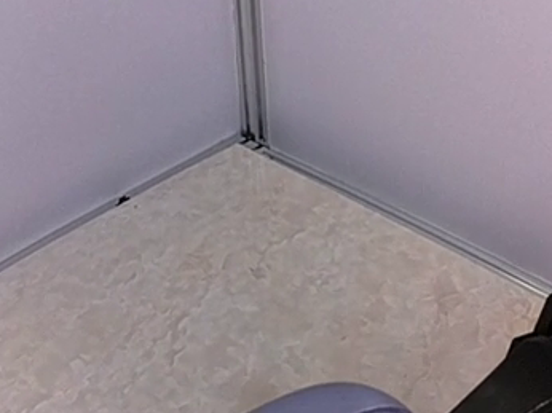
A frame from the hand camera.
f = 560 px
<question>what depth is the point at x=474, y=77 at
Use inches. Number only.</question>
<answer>23.7</answer>
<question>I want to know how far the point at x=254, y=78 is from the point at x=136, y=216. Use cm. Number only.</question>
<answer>29.3</answer>
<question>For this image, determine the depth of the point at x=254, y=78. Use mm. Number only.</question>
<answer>860</answer>
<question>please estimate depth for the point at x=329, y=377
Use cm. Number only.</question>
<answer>50.1</answer>
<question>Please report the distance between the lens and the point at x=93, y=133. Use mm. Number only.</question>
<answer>716</answer>
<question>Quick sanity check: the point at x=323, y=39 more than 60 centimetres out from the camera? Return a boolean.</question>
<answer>True</answer>
